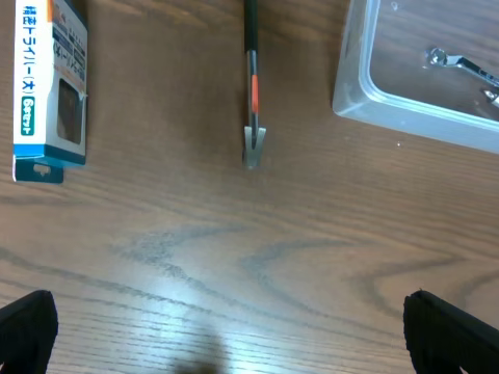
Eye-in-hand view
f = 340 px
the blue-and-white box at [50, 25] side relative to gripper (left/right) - Left.
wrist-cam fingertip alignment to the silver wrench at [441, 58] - Right 0.198 m, then up 0.041 m.
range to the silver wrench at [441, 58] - 0.335 m.
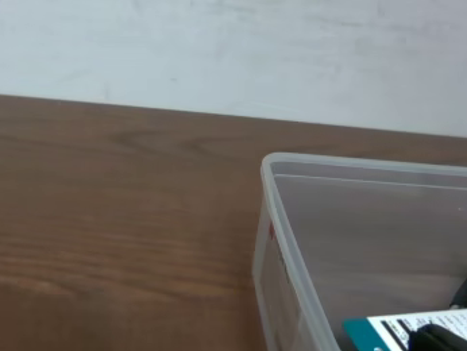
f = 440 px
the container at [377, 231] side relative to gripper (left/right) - Right.
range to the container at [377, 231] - 0.357 m.
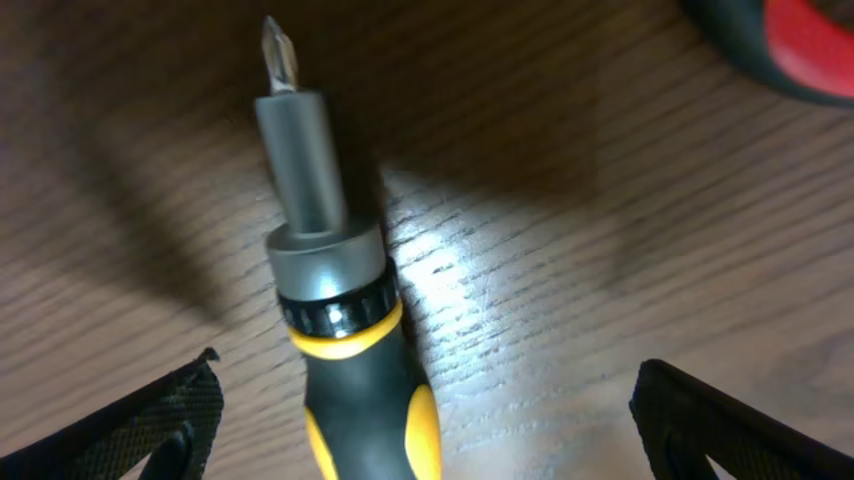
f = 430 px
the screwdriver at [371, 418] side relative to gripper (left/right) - Left.
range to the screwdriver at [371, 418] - 0.087 m.
